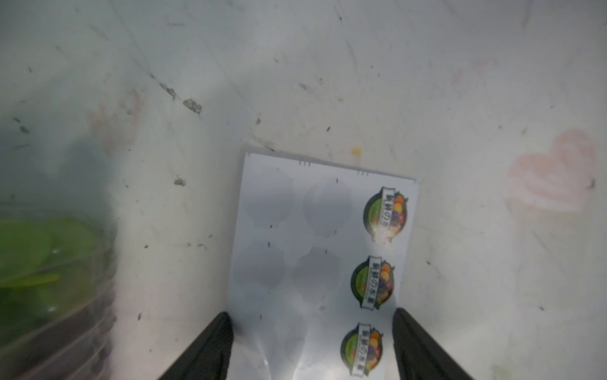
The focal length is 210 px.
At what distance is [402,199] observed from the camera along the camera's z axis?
0.09 metres

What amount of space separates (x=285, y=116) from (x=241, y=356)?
103 millimetres

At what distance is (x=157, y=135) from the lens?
95 millimetres

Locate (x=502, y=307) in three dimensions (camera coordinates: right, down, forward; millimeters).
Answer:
(84, 44, 92)

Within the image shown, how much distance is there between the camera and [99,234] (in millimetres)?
90

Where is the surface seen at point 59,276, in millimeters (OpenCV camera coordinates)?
(-89, 26, 77)

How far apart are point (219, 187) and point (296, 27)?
7.2cm

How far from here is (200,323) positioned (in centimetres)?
9.8

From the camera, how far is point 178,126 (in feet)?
0.31

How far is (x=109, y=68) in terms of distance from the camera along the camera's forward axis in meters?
0.10

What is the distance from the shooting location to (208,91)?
9.3 centimetres

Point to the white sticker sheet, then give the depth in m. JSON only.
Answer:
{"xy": [315, 211], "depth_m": 0.094}

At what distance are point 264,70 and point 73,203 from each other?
10.4 cm

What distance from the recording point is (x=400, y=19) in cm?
8.9

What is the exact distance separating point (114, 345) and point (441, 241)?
156mm
